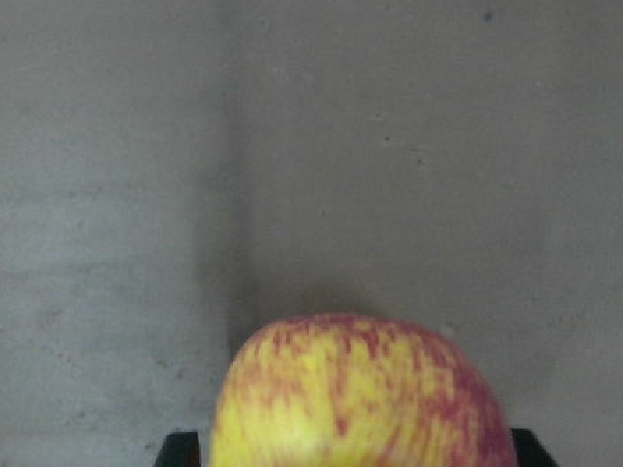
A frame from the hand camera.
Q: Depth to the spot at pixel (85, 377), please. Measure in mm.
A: Approximately 169 millimetres.
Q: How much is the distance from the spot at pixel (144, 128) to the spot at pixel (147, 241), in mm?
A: Approximately 28 millimetres.
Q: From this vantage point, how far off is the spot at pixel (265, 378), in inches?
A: Approximately 4.8 inches.
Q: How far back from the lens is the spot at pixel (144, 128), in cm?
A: Approximately 15.8 centimetres.
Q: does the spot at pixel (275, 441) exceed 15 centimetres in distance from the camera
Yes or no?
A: No.
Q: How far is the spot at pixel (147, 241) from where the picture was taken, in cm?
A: Approximately 16.3 centimetres.
